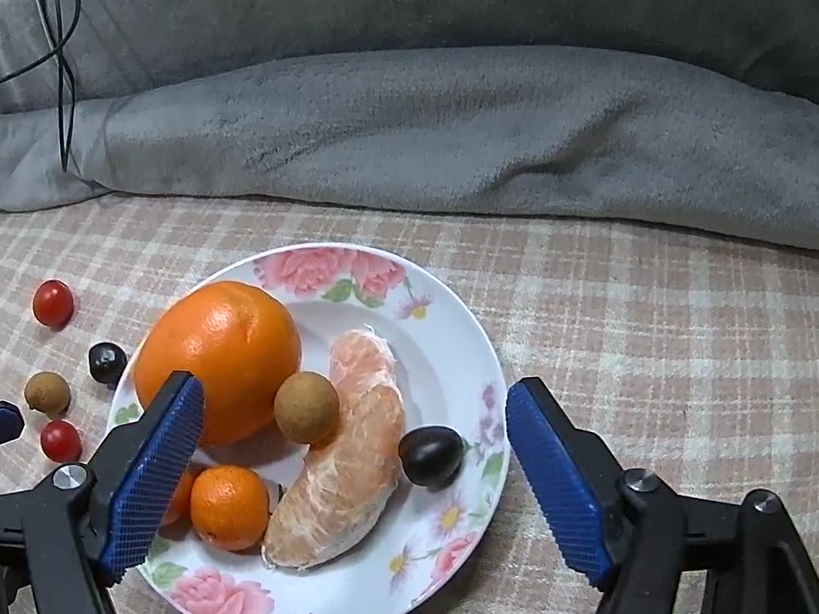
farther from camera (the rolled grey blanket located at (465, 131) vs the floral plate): the rolled grey blanket
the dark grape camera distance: 0.155 m
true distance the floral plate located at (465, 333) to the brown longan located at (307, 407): 0.068 m
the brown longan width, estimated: 0.025 m
